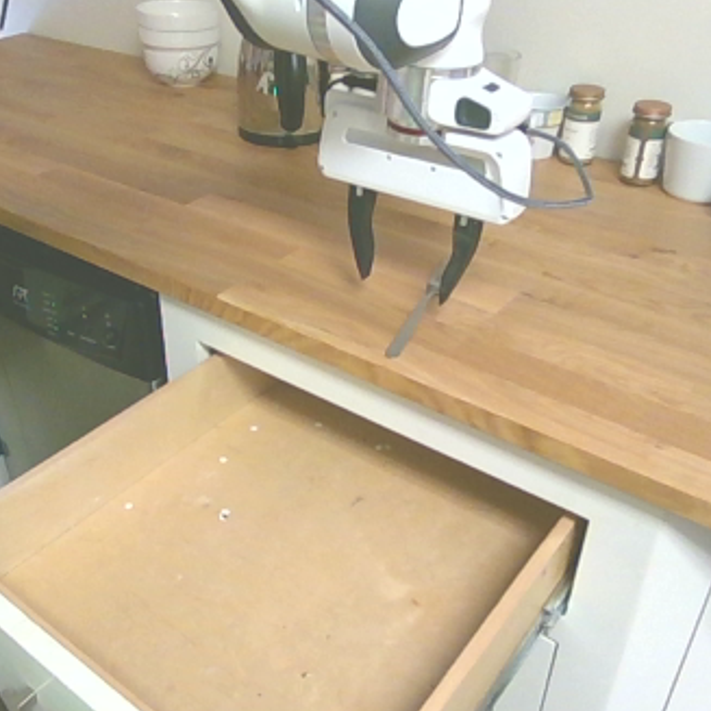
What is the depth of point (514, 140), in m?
0.68
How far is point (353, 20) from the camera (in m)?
0.58
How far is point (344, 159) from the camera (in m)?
0.78
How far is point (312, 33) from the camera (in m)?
0.62
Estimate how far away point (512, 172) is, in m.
0.68
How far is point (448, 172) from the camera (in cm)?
72.2
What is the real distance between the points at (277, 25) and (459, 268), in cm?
27.1
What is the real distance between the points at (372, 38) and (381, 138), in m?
0.17
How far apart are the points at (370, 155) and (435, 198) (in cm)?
7.3
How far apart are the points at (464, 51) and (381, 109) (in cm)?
8.2
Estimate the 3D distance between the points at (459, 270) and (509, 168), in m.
0.12
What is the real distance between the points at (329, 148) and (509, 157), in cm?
17.8
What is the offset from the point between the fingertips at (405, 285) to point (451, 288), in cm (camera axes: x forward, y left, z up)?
-4.1, -3.6, -0.4
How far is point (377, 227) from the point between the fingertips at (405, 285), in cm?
6.3
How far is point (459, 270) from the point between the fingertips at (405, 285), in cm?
6.4
